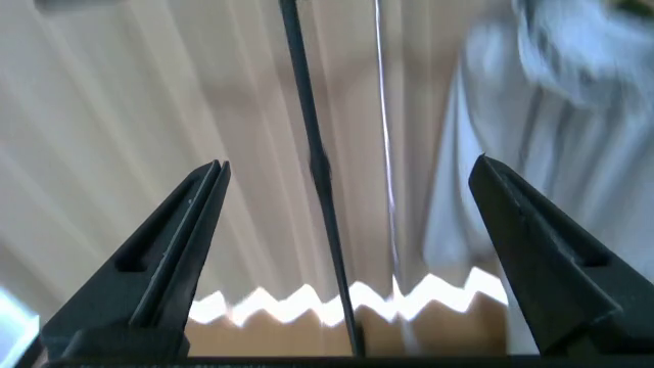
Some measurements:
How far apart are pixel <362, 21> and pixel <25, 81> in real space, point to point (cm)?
75.3 cm
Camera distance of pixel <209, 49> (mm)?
677 mm
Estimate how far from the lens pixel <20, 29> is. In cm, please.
66.7 cm
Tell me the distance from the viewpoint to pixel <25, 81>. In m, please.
0.737 m
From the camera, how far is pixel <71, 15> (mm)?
648 mm
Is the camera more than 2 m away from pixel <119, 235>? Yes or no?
no
